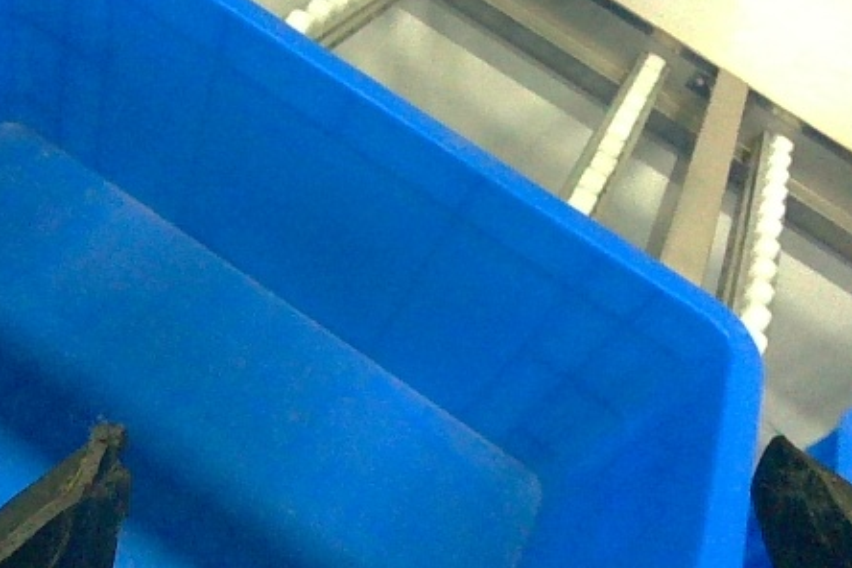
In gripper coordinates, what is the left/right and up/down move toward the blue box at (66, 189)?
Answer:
left 0.193 m; down 0.103 m
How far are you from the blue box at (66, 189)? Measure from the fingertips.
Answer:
0.405 m
